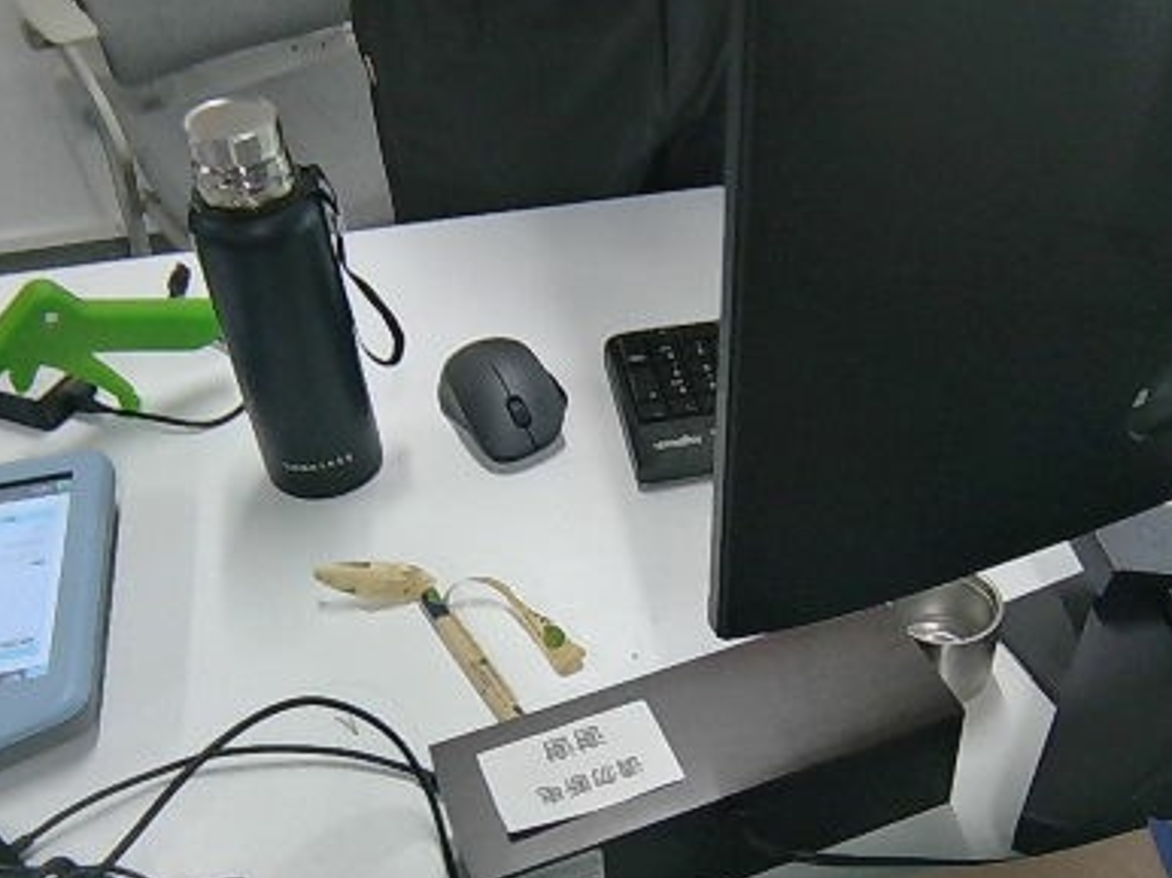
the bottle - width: 3 in.
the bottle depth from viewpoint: 28 in.
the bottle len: 9 in.
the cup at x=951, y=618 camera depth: 28 in.
